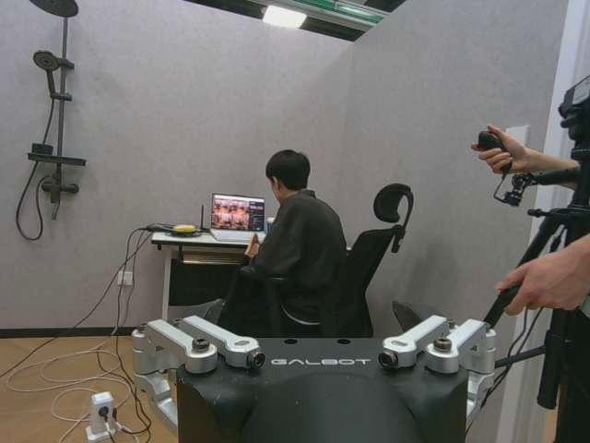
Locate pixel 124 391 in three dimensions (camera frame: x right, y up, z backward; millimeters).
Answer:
(-809, -875, -1500)

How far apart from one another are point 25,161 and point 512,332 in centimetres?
239.1

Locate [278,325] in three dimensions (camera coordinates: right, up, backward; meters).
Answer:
(-0.063, -0.472, -1.286)

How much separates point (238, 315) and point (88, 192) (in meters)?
1.186

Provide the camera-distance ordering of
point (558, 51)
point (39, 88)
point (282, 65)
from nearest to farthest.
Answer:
point (558, 51) → point (39, 88) → point (282, 65)

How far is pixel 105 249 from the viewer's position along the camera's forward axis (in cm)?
188.9

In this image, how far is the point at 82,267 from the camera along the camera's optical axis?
1.863m

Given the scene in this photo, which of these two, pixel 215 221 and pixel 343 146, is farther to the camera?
pixel 343 146

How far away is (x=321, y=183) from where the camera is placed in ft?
7.415

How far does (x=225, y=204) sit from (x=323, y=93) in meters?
1.023

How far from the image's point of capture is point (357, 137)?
2099mm

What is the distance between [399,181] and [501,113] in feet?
1.879

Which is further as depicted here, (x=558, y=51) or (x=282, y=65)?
(x=282, y=65)

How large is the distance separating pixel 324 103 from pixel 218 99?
71.9 centimetres

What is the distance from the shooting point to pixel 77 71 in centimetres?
175.5

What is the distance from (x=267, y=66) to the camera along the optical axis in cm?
207.0

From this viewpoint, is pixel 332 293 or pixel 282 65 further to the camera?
pixel 282 65

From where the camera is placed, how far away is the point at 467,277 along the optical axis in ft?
4.121

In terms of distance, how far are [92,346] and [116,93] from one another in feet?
4.808

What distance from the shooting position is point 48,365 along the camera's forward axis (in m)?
1.627

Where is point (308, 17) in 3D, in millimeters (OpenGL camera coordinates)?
(149, 2054, -3411)

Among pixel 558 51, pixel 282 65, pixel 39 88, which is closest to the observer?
pixel 558 51

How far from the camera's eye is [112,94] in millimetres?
1818
